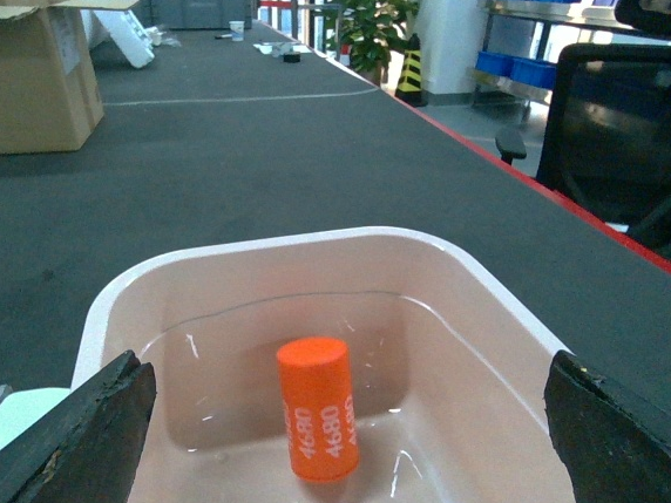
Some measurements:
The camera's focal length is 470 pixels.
Is the small orange cylindrical capacitor's width under 0.089m? Format: JSON
=> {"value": true}
How long is the small orange cylindrical capacitor? (Unit: metres) Format: JSON
=> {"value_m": 0.096}
